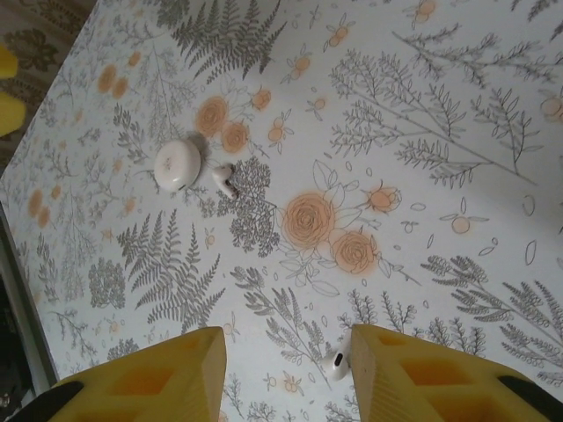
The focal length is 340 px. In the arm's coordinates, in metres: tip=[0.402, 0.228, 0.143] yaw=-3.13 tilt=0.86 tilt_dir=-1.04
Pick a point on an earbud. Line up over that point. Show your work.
Earbud: pixel (222, 173)
Going straight down, the gripper lands at: (397, 322)
Gap right in the picture: about -0.128 m
Gap up in the picture: about 0.117 m
Picture right, in the arm's axes = (cos(yaw), sin(yaw)) = (cos(-3.13), sin(-3.13)) = (-1.000, -0.012)
Picture up, in the arm's axes = (-sin(yaw), cos(yaw)) = (0.012, -1.000)
Move = gap right * picture right + gap up * picture up = -0.128 * (-1.000, -0.012) + 0.117 * (0.012, -1.000) = (0.129, -0.115) m
Target = tip + move = (0.402, 0.228) + (0.129, -0.115) = (0.531, 0.113) m
Length of the move = sqrt(0.129^2 + (-0.115)^2) = 0.173 m
Lined up before the move (within 0.02 m)? 0.173 >= 0.02, so no
